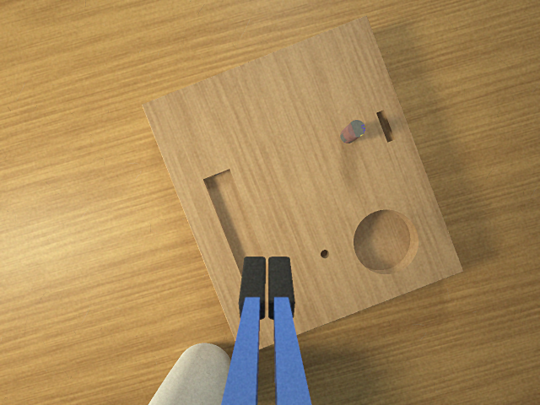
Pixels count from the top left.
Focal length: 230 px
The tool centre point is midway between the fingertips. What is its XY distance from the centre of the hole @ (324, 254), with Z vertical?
roughly 0.038 m
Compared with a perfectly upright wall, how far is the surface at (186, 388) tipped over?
roughly 1 deg
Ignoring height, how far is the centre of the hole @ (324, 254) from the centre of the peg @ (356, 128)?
roughly 0.078 m
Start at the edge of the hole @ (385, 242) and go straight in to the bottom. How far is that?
roughly 0.009 m
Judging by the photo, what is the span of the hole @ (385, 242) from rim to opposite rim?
roughly 0.042 m
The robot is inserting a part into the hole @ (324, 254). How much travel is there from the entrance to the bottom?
roughly 0.005 m
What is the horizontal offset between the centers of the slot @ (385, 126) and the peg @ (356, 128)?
roughly 0.025 m
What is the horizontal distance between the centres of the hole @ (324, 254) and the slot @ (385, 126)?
roughly 0.092 m
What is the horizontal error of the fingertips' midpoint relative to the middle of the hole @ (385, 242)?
roughly 0.077 m
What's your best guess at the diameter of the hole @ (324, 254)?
roughly 0.006 m
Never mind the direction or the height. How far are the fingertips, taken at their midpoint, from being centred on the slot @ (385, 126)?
roughly 0.106 m
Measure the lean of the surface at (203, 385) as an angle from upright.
roughly 2 deg
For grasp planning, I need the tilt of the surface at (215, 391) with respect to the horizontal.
roughly 88 deg
